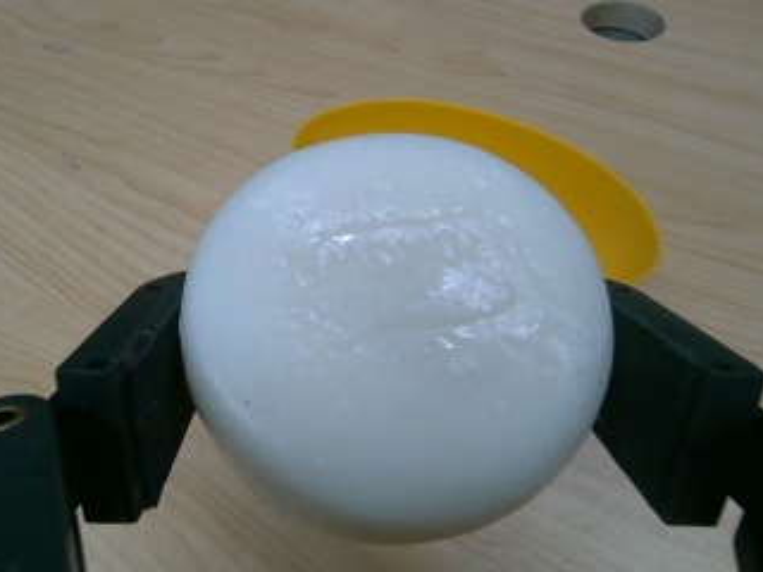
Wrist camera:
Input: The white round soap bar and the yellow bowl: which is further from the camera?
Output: yellow bowl
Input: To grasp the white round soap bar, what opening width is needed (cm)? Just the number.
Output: 6.2
